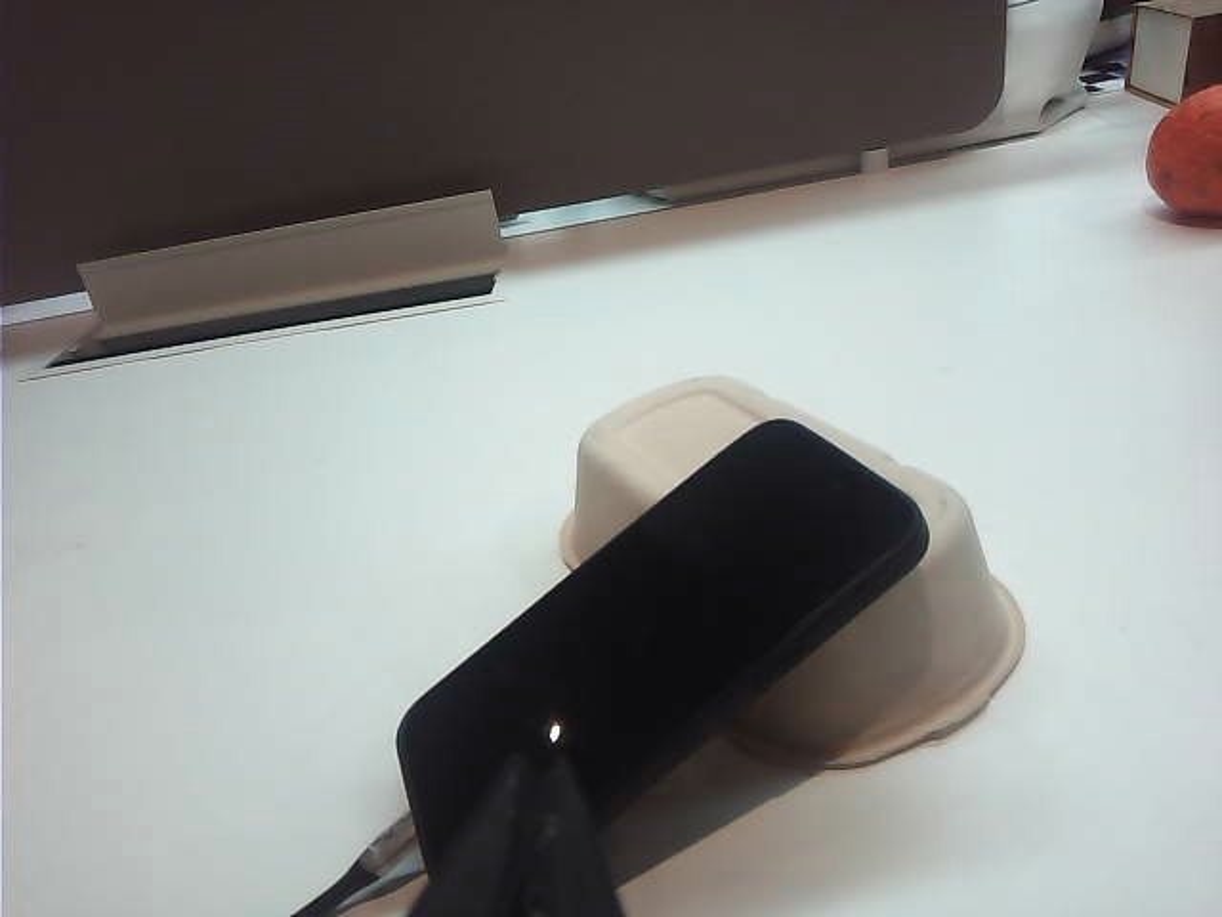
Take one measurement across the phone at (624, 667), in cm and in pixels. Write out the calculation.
Actual size ≈ 16.3 cm
Opposite edges: (419, 837), (867, 468)
Size in the image = √((867 − 419)² + (837 − 468)²) = 580 px
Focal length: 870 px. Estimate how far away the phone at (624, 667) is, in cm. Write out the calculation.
Depth = focal length × actual size / size in the image = 870 × 16.3 / 580 = 24.4 cm
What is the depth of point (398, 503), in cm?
43.3
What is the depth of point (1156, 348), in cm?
42.9
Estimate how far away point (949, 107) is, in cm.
72.0
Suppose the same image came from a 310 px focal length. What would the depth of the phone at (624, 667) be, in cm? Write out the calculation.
Depth = focal length × actual size / size in the image = 310 × 16.3 / 580 = 8.7 cm
